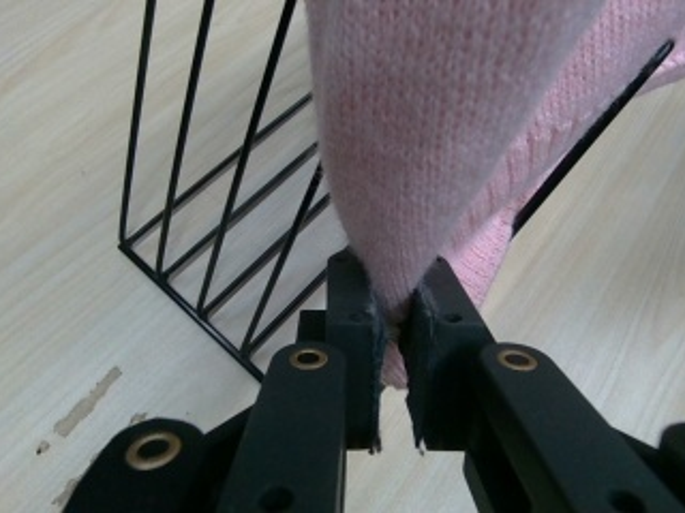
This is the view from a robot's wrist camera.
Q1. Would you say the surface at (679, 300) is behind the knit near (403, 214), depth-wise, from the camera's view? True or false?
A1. true

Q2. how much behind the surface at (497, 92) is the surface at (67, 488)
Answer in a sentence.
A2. It's 14.5 cm farther away.

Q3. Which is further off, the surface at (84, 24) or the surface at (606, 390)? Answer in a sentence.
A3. The surface at (84, 24) lies farther out.

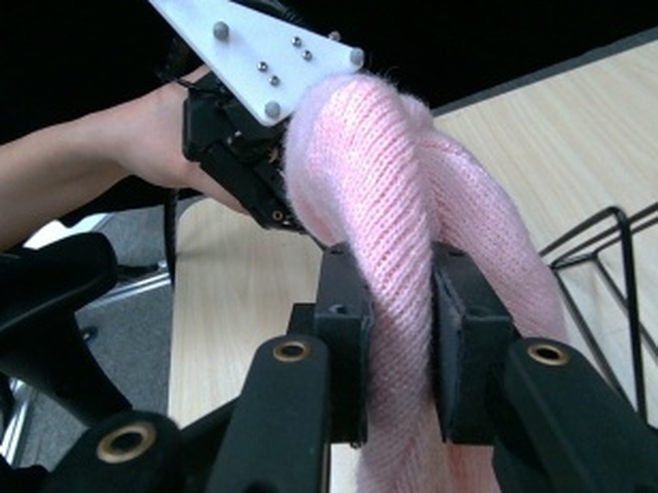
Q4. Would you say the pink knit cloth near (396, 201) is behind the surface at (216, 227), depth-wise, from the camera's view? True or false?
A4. false

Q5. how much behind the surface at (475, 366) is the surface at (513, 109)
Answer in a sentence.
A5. It's 36.6 cm farther away.

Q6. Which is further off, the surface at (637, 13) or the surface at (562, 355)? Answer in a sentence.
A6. The surface at (637, 13) lies farther out.

